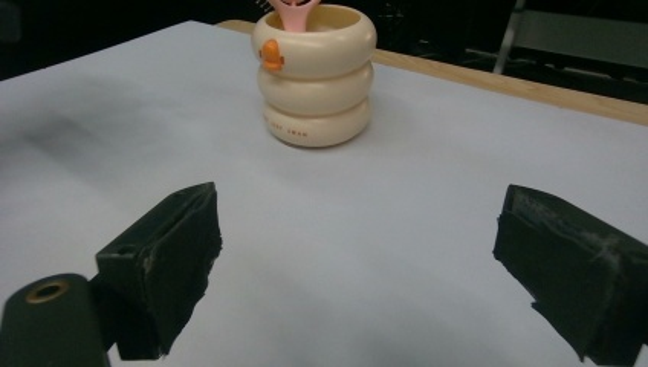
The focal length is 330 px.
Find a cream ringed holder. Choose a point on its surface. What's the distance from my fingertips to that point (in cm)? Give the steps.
Where the fingertips would meet: pixel (349, 202), depth ≈ 11.2 cm
Cream ringed holder: pixel (315, 72), depth ≈ 24.7 cm
Forward = object depth − fingertip depth = 24.7 − 11.2 = 13.5 cm
Right of the fingertips ≈ -1.5 cm
Down from the fingertips ≈ -8.9 cm
Straight-line distance = √(forward² + right² + down²) = √(13.5² + (-1.5)² + (-8.9)²) = 16.2 cm
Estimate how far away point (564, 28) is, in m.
1.320
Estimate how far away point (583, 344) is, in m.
0.066
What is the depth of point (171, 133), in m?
0.323
